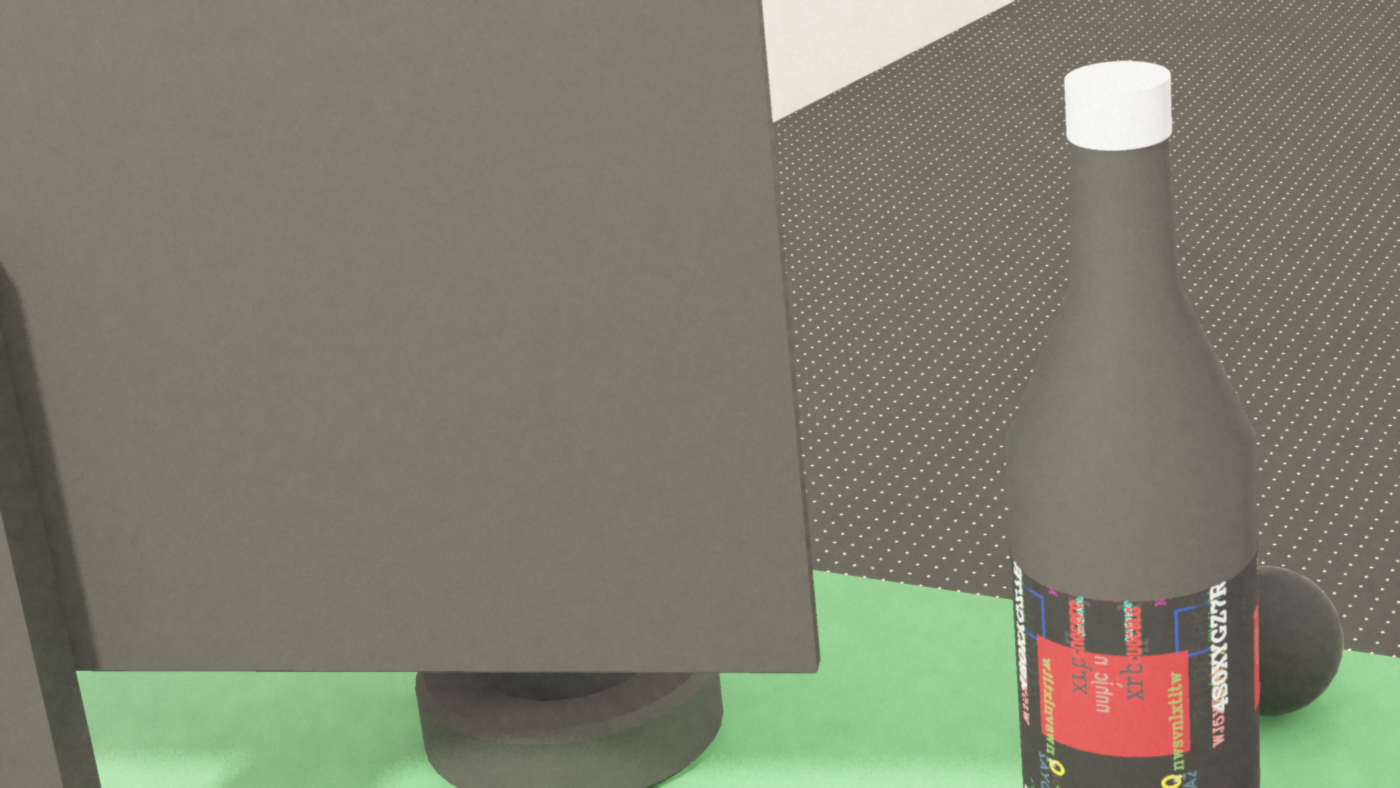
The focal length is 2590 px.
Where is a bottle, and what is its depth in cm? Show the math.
Location: (1131, 489)
Edge pixels: (1009, 427), (1251, 423)
Size in the image = √((1251 − 1009)² + (427 − 423)²) = 242 px
Actual size ≈ 7.2 cm
Distance from the camera = focal length × actual size / size in the image = 2590 × 7.2 / 242 = 77.1 cm
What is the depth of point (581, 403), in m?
0.776
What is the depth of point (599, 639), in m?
0.809
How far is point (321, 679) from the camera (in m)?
1.088
